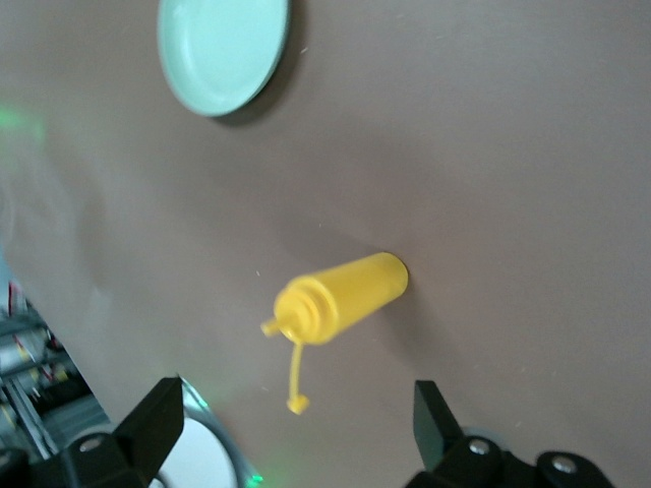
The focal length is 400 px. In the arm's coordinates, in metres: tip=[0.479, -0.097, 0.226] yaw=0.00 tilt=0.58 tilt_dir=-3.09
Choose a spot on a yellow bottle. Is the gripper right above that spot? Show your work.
Yellow bottle: at (341, 299)
Going straight down, the gripper lands at: (450, 279)
Gap right in the image ≈ -0.042 m
Gap up in the image ≈ 0.007 m (as if seen from straight overhead; perspective puts the point's pixel below the landing spot)
Image right, in the arm's axes = (cos(yaw), sin(yaw)) = (cos(0.00), sin(0.00)) = (1.000, 0.000)
Image up, in the arm's axes = (-sin(yaw), cos(yaw)) = (0.000, 1.000)
Move = gap right * image right + gap up * image up = -0.042 * (1.000, 0.000) + 0.007 * (0.000, 1.000) = (-0.042, 0.007) m
Target = tip + move = (0.479, -0.097) + (-0.042, 0.007) = (0.437, -0.090) m
Distance to move = sqrt((-0.042)^2 + 0.007^2) = 0.043 m
Lined up (within 0.02 m)? 0.043 >= 0.02, so no
